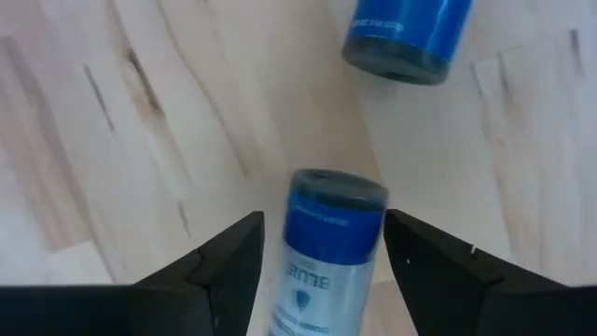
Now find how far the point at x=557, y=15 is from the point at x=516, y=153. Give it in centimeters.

5 cm

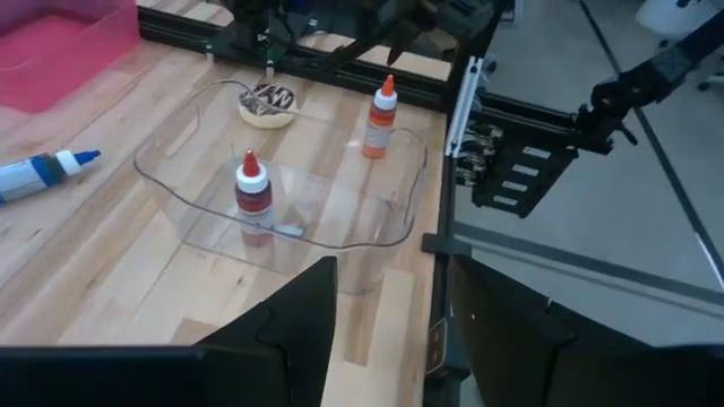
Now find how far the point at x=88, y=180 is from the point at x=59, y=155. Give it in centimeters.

4 cm

